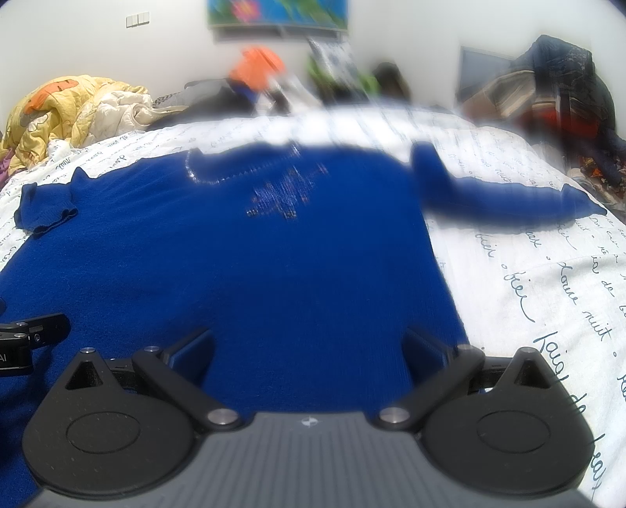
**Say whether the surface at (468, 486) sits closer to the lens than the surface at (544, 326) does.
[A] No [B] Yes**
[B]

**how far away is the surface at (107, 356) from the camera in this shot
[A] 13.2 centimeters [B] 8.0 centimeters**
[A]

**How far away does the surface at (104, 257) sit from the point where this was shot?
[A] 75.3 centimeters [B] 39.1 centimeters [C] 144.8 centimeters [D] 20.4 centimeters**
[D]

**Measure the surface at (289, 351) to the surface at (104, 257), straight line.
[A] 4.5 centimeters [B] 18.1 centimeters [C] 9.0 centimeters**
[B]

**does the surface at (265, 362) sit further than 20 centimeters away from the lens
[A] No [B] Yes**
[A]

**Is the surface at (393, 376) nearer than 30 centimeters to the camera or not?
[A] Yes [B] No**
[A]

**How far is the surface at (468, 486) located from the surface at (544, 326)?
[A] 17.9 centimeters [B] 8.2 centimeters**
[A]

**Camera-to-surface at (289, 351) range?
[A] 14.5 centimeters [B] 20.3 centimeters**
[A]

